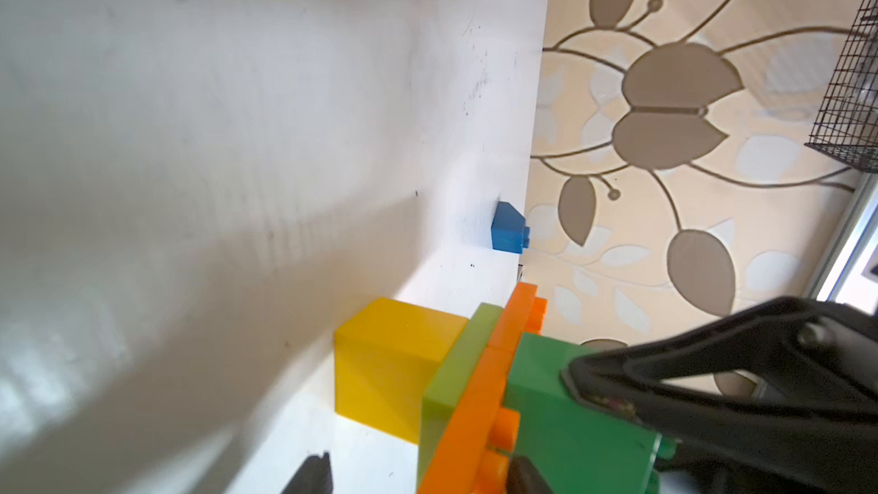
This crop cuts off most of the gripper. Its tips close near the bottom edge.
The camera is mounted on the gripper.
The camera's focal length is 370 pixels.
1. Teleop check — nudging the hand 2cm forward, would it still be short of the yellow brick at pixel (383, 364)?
Yes
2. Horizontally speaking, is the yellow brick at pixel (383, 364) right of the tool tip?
No
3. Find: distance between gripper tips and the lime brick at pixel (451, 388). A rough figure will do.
My estimate: 2cm.
